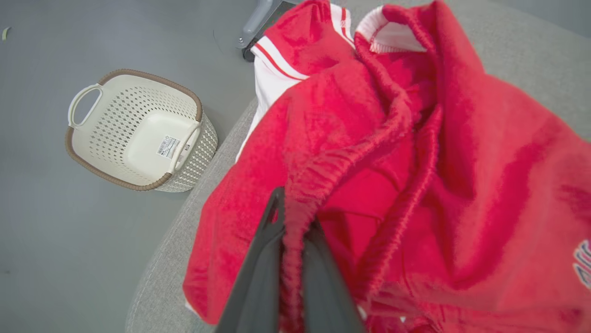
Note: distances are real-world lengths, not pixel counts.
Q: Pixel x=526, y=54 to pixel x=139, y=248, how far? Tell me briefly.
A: approx 77.4 cm
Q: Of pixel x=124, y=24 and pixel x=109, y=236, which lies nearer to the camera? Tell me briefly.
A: Going with pixel x=109, y=236.
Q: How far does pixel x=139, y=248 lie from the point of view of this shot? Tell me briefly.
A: Close to 55.3 cm.
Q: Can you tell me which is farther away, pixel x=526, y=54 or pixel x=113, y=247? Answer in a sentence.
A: The more distant is pixel x=113, y=247.
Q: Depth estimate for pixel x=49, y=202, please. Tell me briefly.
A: Roughly 63.8 cm.
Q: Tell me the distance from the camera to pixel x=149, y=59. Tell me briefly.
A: Looks like 75.6 cm.
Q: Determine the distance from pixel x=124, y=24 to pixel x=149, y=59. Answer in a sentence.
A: I'd say 24.2 cm.
